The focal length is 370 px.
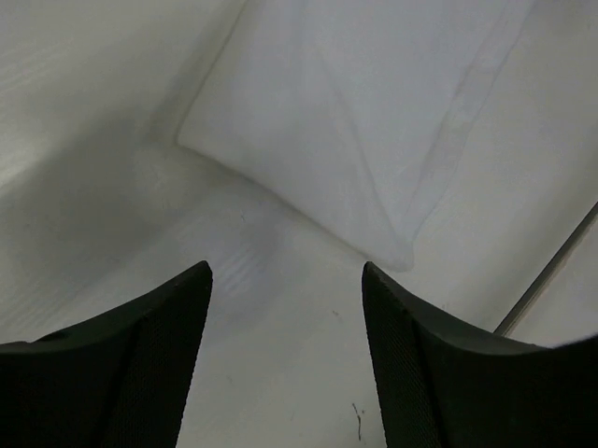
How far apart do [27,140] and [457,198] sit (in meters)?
0.29

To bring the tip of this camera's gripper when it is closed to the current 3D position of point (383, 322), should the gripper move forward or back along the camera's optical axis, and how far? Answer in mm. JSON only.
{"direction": "back", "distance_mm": 44}

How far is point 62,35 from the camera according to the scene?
0.513 ft

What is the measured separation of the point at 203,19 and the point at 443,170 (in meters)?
0.20

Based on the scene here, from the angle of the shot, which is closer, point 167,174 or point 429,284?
point 167,174

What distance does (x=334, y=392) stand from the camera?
277 mm

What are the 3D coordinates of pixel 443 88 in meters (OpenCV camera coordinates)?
(0.107, -0.103, 0.270)

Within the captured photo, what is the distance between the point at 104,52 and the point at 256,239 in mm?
121

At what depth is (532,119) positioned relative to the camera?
13.21 inches

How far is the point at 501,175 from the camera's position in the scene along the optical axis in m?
0.33

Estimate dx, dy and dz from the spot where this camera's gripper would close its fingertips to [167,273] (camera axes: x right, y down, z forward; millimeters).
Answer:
(-65, 9, 49)

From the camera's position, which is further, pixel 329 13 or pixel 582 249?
pixel 582 249

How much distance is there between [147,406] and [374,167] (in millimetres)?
207

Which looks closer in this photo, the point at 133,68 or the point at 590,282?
the point at 133,68

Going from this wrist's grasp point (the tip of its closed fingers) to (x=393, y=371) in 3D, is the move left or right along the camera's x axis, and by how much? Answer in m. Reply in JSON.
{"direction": "right", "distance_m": 0.030}

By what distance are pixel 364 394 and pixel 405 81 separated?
240 millimetres

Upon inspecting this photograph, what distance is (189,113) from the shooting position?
18.8 cm

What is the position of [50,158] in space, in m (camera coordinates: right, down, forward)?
(-0.111, -0.031, 0.163)

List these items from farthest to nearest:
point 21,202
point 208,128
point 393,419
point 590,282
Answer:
point 590,282 → point 208,128 → point 21,202 → point 393,419

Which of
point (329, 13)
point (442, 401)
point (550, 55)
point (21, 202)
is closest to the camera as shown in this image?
point (442, 401)

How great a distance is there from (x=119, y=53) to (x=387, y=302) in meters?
0.16

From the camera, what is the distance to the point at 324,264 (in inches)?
9.79

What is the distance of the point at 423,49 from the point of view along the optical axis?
0.833 ft

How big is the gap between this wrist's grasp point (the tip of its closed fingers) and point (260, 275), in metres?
0.08

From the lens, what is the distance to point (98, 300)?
0.18 meters

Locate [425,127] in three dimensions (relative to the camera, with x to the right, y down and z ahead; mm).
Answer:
(93, -74, 269)

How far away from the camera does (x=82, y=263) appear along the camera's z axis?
0.581 ft
